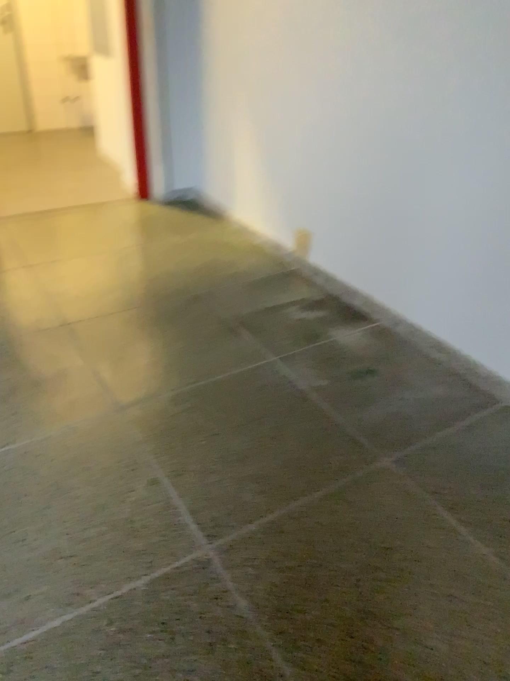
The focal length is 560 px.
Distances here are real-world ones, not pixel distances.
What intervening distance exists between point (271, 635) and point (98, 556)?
514 millimetres

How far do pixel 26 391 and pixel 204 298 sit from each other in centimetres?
102

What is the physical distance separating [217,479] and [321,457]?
36cm

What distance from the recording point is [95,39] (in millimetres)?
3973

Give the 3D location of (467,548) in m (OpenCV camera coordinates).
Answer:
(0.61, 0.61, 1.60)

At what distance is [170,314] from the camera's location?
2703 millimetres

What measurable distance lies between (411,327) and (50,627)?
1828mm

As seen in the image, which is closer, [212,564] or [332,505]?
[212,564]

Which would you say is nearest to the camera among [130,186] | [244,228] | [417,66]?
[417,66]

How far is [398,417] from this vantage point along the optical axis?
209 centimetres

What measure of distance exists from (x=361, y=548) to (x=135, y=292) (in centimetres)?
177

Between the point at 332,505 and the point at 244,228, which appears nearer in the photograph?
the point at 332,505

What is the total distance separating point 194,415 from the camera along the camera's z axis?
2070mm

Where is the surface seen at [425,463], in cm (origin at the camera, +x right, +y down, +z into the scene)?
(58, 44, 190)

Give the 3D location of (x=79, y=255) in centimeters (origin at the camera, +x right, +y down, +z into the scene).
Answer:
(-100, -45, 324)

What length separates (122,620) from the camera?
139 cm

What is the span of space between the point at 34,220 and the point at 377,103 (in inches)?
92.0

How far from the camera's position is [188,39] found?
11.4ft

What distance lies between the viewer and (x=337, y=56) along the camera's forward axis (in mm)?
2518

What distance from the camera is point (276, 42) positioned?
9.38 feet

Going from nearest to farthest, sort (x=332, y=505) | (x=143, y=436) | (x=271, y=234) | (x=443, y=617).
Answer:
(x=443, y=617), (x=332, y=505), (x=143, y=436), (x=271, y=234)

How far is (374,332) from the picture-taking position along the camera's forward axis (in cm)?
262
